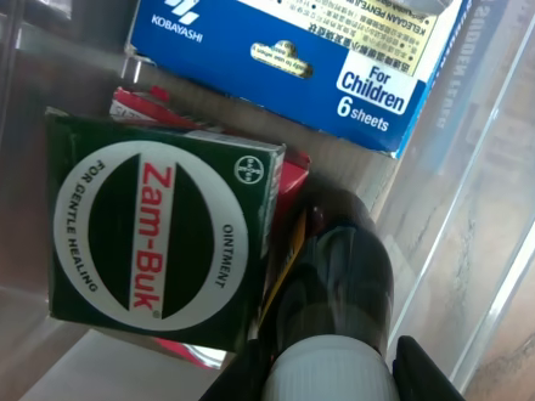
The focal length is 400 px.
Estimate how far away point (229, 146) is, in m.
0.104
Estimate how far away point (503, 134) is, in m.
0.177
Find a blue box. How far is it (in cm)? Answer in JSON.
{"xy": [332, 61], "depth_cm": 13.3}
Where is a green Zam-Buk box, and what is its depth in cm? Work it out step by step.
Location: (164, 195)
Opposite edges: (52, 215), (266, 248)
Span in the image = √((266 − 52)² + (248 − 215)²) = 217 px
Real span ≈ 6.0 cm
Distance from the camera = focal length × real span / span in the image = 400 × 6.0 / 217 = 11.1 cm
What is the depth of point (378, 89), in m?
0.137
